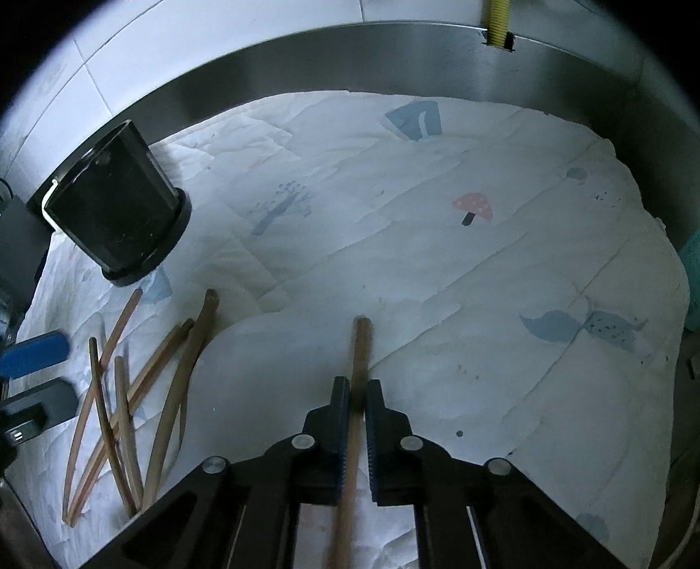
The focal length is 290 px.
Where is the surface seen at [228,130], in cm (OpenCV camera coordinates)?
(-12.6, -16.3, 24.7)

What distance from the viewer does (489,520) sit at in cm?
4.6

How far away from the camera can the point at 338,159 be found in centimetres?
22.7

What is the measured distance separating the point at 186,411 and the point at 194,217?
168 millimetres

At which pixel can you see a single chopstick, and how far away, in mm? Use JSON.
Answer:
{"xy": [360, 347], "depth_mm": 135}

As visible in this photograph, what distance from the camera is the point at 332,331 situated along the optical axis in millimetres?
145

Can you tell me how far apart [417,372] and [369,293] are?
5.0 cm

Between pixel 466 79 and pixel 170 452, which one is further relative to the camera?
pixel 466 79

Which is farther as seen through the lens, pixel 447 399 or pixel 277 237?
pixel 277 237

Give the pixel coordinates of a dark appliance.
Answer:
(9, 250)

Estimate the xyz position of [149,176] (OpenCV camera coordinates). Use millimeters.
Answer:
(-159, -90, 174)

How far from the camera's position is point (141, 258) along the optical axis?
0.190 meters

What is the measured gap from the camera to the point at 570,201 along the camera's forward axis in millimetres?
160

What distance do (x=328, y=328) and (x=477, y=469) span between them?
0.327ft

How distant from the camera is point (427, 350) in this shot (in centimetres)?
13.2

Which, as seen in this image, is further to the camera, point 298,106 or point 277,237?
point 298,106

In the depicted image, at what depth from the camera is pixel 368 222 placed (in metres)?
0.182

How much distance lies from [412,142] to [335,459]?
0.760 feet

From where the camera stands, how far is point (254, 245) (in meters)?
0.189
